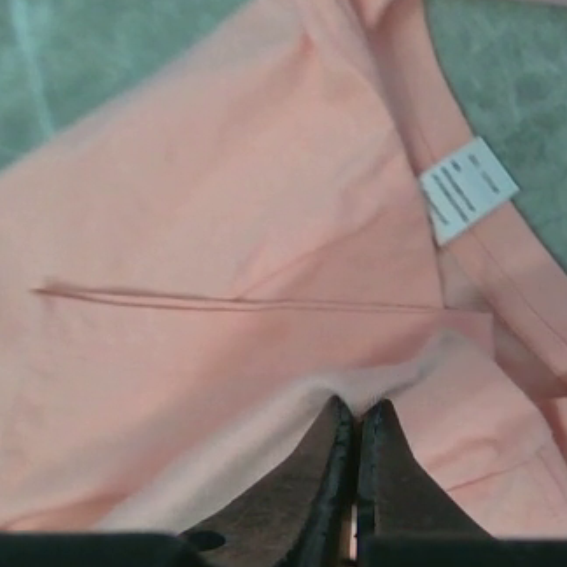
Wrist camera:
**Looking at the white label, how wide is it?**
0.032 metres.

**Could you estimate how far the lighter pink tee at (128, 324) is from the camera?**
0.273 metres.

